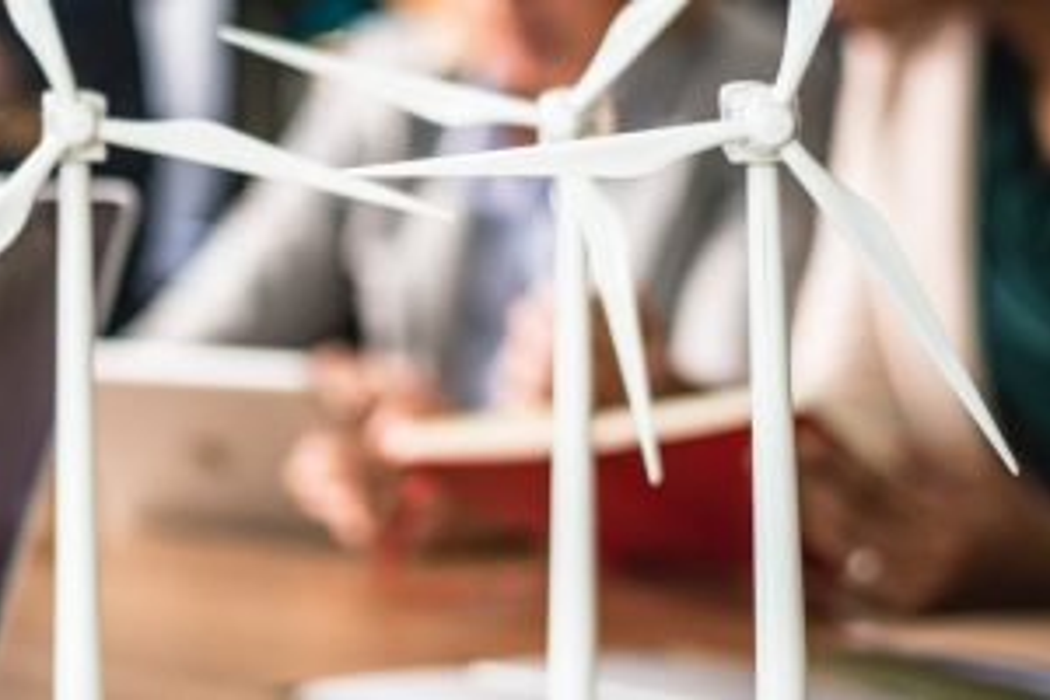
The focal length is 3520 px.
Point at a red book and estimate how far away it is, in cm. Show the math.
Position in the image: (628, 498)
Opposite edges: (383, 453), (750, 488)
Size in pixels = √((750 − 383)² + (488 − 453)²) = 369 px
Real size ≈ 18.8 cm
Depth = focal length × real size ÷ size in pixels = 3520 × 18.8 ÷ 369 = 179.3 cm
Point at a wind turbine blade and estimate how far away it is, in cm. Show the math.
Position in the image: (572, 155)
Opposite edges: (351, 173), (743, 134)
Size in pixels = √((743 − 351)² + (173 − 134)²) = 394 px
Real size ≈ 12.7 cm
Depth = focal length × real size ÷ size in pixels = 3520 × 12.7 ÷ 394 = 113.5 cm
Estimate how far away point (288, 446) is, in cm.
201.2
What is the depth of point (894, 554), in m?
1.791
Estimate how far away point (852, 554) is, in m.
1.804
